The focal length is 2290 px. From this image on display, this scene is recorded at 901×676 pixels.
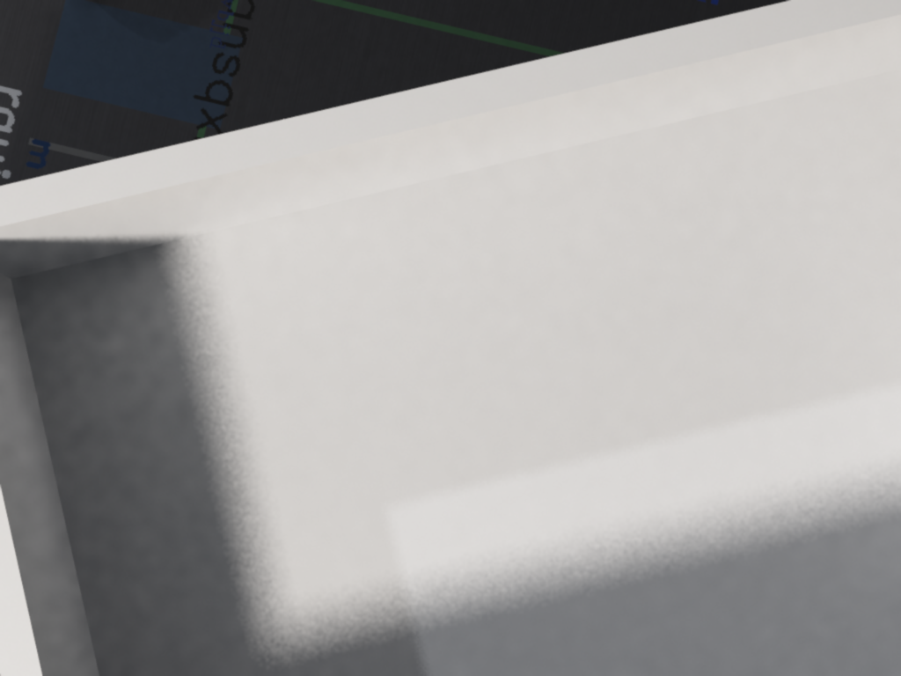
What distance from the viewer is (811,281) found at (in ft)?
1.678

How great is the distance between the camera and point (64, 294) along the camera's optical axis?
51.1 centimetres

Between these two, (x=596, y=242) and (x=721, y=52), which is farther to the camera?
(x=596, y=242)

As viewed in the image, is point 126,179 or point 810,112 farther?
point 810,112

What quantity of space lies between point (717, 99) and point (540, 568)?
11.0 centimetres

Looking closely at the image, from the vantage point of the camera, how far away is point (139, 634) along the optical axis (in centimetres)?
50.4

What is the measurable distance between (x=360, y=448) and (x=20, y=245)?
89mm

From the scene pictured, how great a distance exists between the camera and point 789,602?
0.505 meters

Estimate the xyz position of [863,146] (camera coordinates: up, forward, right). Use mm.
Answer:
(43, 514, 93)

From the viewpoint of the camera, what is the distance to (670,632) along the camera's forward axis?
50.4 centimetres

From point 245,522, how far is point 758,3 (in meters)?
0.165

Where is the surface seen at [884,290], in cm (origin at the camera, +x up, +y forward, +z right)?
(1.1, 51.1, 9.7)

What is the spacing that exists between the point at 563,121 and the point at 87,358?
12.0cm

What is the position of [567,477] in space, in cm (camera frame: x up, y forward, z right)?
(-3.1, 50.7, 2.6)

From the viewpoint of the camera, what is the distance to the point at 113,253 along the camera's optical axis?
0.509m

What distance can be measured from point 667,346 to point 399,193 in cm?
6.9

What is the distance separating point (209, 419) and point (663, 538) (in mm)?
104

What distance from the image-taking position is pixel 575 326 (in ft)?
1.674

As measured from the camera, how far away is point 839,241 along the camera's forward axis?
512 mm

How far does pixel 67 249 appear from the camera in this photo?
490 millimetres
